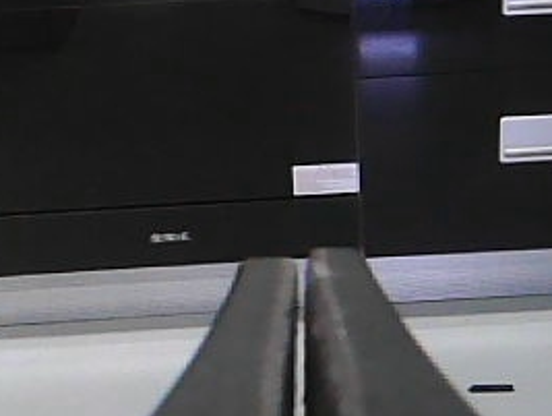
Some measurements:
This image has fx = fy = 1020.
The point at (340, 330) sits 0.1 meters from the camera.
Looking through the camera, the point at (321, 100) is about 1.5 meters away.
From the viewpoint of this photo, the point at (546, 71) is 1.4 meters away.
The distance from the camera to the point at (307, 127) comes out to 1.5 meters.
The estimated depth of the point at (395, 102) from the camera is 1.5 meters.
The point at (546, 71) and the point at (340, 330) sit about 1.4 meters from each other.
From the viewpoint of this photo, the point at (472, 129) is 1.5 meters away.
